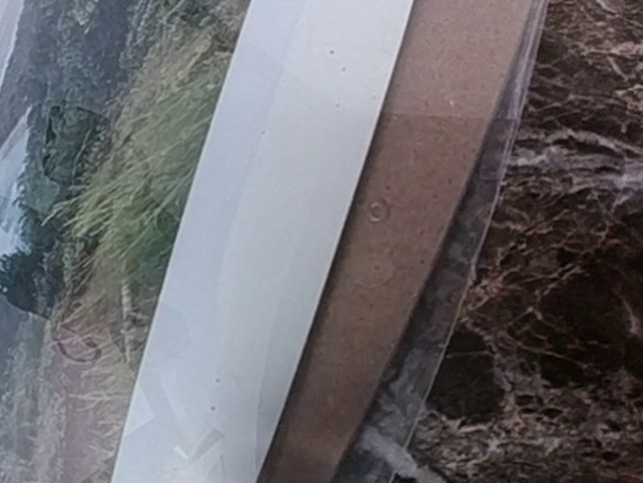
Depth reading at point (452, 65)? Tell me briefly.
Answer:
Looks like 3.9 inches.
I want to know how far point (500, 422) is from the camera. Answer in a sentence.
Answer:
I'd say 3.7 inches.
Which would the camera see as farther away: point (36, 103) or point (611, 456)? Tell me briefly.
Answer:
Farther: point (36, 103)
